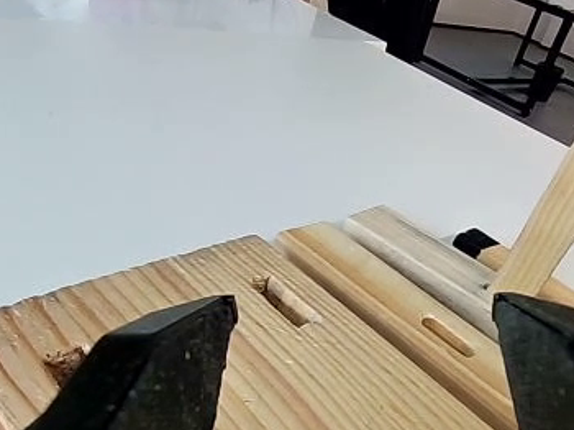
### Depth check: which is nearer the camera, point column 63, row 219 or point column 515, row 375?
point column 515, row 375

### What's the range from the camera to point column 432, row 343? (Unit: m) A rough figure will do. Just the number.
0.23

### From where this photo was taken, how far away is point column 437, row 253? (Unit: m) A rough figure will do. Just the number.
0.31

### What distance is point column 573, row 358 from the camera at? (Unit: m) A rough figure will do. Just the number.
0.06

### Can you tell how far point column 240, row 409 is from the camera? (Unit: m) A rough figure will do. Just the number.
0.18

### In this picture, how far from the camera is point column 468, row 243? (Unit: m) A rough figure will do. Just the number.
0.34

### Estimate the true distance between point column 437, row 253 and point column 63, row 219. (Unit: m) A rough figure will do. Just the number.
0.22

